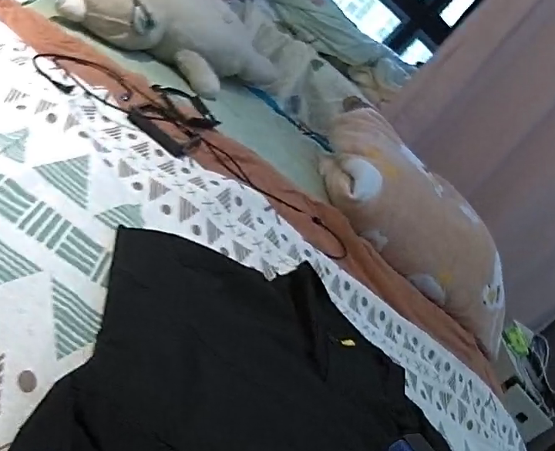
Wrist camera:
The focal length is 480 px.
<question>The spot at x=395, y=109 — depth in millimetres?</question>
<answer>approximately 1519 millimetres</answer>
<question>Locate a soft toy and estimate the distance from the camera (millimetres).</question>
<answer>x=168, y=26, 957 millimetres</answer>
